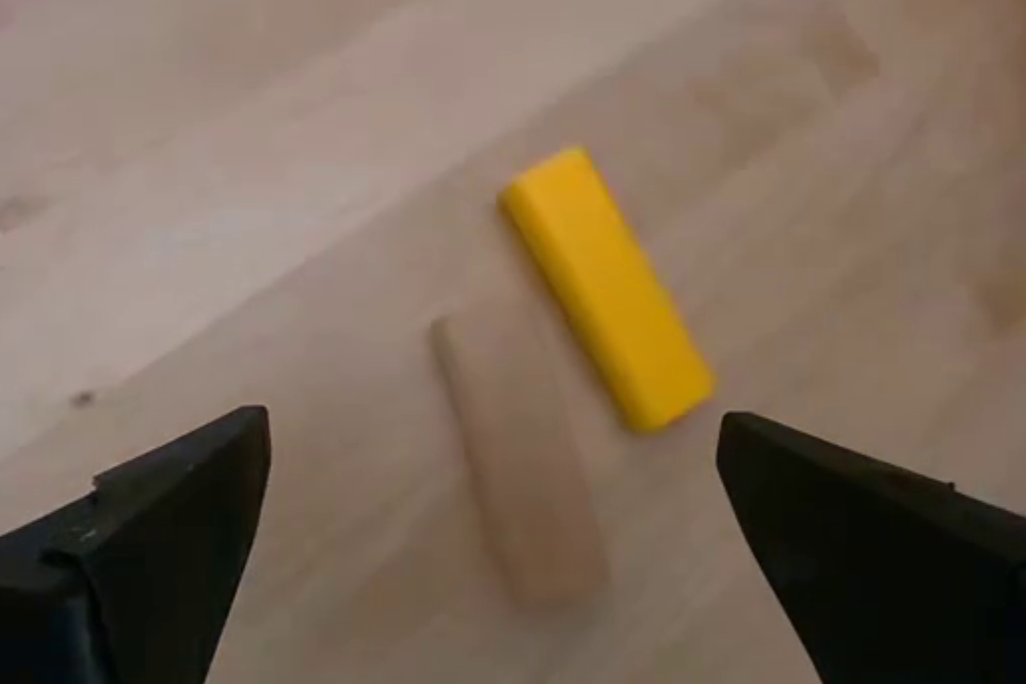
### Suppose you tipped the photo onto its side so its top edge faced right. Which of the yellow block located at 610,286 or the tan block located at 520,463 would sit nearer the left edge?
the tan block

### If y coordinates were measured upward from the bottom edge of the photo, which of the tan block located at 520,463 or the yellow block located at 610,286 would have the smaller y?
the tan block

